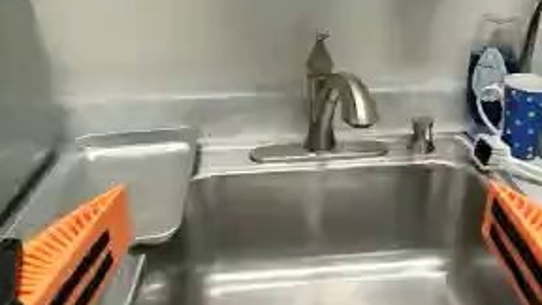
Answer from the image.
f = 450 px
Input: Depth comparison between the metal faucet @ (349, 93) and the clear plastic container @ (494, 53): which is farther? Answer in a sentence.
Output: Of the metal faucet @ (349, 93) and the clear plastic container @ (494, 53), the one with the larger depth is the clear plastic container.
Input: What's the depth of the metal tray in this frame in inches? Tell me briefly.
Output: The metal tray is at a depth of 31.6 in.
